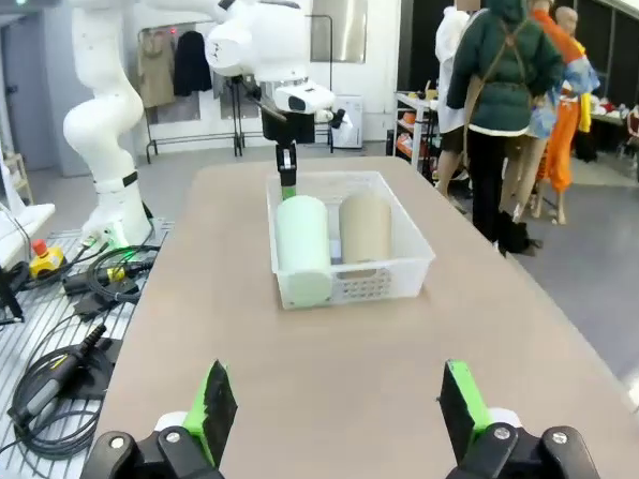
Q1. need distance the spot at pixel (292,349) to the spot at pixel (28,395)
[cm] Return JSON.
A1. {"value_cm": 44.4}

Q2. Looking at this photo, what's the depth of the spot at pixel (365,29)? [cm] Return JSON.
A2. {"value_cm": 361.6}

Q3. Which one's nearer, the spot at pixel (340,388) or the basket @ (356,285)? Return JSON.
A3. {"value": "spot at pixel (340,388)"}

